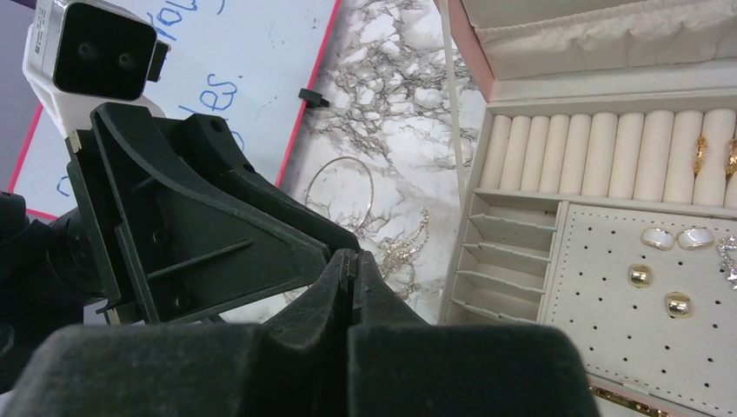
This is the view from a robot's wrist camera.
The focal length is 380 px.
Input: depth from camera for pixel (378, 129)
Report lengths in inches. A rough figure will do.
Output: 18 inches
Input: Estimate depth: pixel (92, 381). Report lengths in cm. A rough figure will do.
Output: 3 centimetres
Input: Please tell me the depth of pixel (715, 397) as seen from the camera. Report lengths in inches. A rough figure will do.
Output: 7 inches
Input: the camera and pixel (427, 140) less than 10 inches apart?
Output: no
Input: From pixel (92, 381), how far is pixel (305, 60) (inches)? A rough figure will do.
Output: 21 inches
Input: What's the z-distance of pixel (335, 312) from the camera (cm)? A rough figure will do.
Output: 9 centimetres
